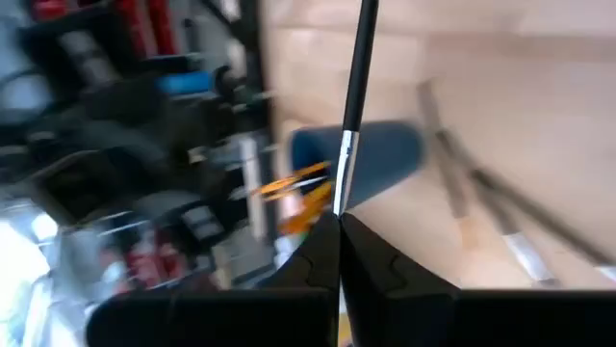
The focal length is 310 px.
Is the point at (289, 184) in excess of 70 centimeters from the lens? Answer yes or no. No
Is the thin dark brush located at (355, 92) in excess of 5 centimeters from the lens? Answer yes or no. Yes
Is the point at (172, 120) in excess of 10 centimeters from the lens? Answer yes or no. Yes
